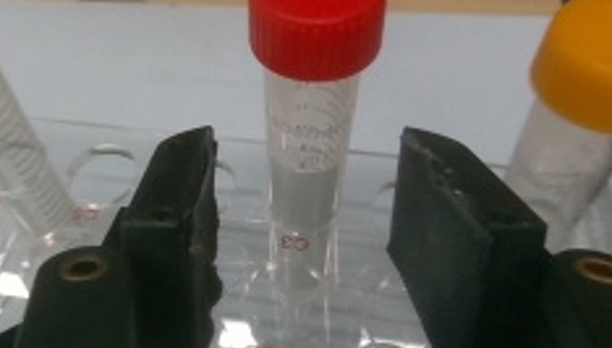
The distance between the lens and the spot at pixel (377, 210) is 0.204 metres.
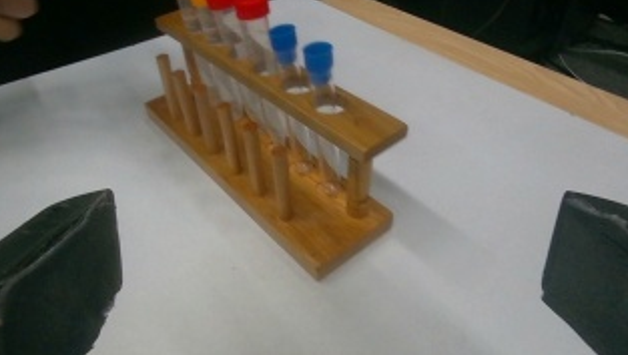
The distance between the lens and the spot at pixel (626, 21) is 1.888 metres.
